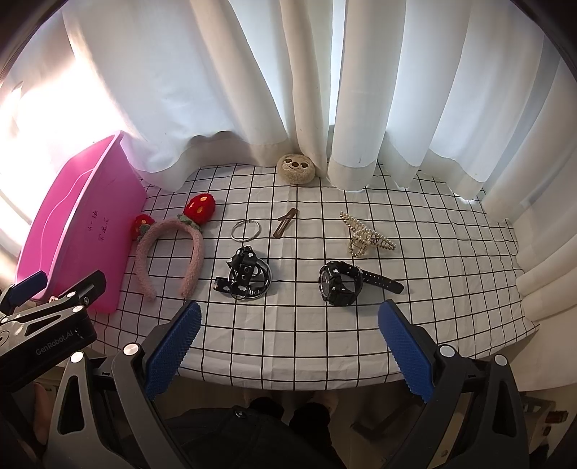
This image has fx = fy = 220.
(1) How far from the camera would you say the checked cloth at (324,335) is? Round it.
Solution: That's 31 cm.
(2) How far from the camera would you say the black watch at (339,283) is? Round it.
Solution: That's 29 cm.
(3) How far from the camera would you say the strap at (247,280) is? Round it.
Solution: That's 33 cm.
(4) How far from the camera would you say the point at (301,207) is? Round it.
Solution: That's 41 cm.
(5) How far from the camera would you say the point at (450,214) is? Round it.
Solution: That's 40 cm.
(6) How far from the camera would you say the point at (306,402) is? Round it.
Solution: That's 85 cm.
